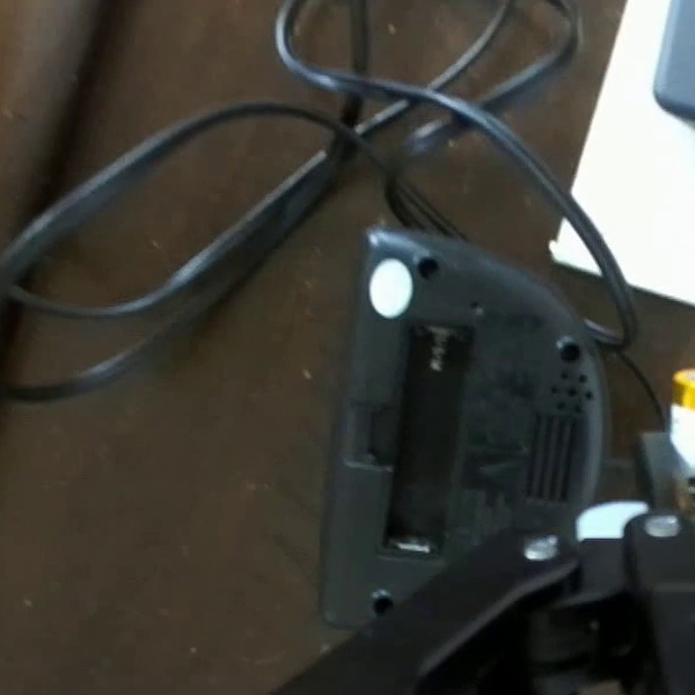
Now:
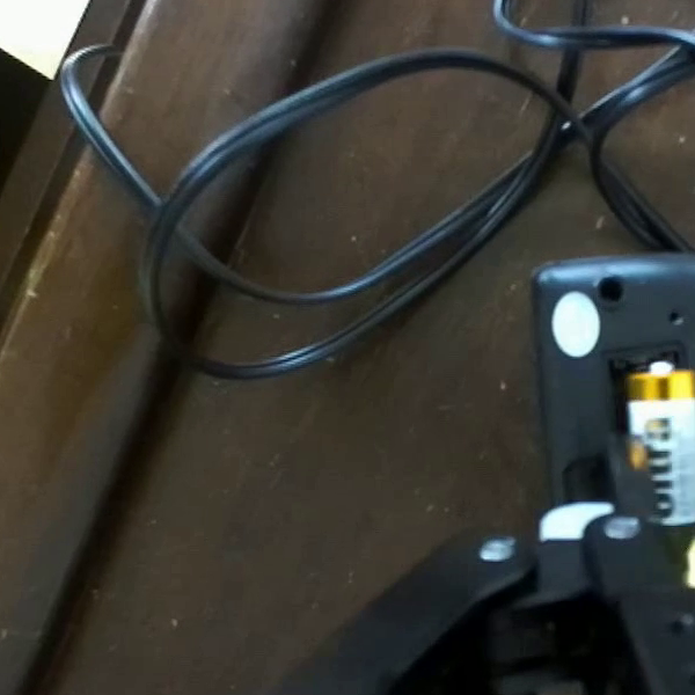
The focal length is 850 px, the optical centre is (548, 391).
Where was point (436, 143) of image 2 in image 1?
[224, 152]
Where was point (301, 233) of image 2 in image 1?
[104, 242]
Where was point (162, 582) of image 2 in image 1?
[11, 567]
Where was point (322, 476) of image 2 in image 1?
[149, 464]
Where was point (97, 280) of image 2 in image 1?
out of view
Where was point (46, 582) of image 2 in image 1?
out of view
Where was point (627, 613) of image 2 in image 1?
on the gripper
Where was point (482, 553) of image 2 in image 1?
on the gripper
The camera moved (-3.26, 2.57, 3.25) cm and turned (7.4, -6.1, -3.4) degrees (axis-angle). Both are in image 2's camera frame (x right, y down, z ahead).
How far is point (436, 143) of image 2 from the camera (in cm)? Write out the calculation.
Match in image 1: (224, 152)
Lens distortion: small
With the camera's turn undone = (224, 152) rotated by (-7.4, 6.1, 3.4) degrees = (342, 258)
Disparity in y = 258 − 143 = 115 px
Pixels from centre = 258 − 391 = -133 px
Depth = (focal length × move down − pixels from centre × move ahead) / disparity = (850 × 2.57 − (-133) × 3.25) / 115 = (2184.5 − (-432.25)) / 115 = 2616.75 / 115 = 22.8 cm
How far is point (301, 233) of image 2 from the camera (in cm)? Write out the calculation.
Match in image 1: (104, 242)
Lens distortion: small
With the camera's turn undone = (104, 242) rotated by (-7.4, 6.1, 3.4) degrees = (225, 336)
Disparity in y = 336 − 233 = 103 px
Pixels from centre = 336 − 391 = -55 px
Depth = (focal length × move down − pixels from centre × move ahead) / disparity = (850 × 2.57 − (-55) × 3.25) / 103 = (2184.5 − (-178.75)) / 103 = 2363.25 / 103 = 22.9 cm
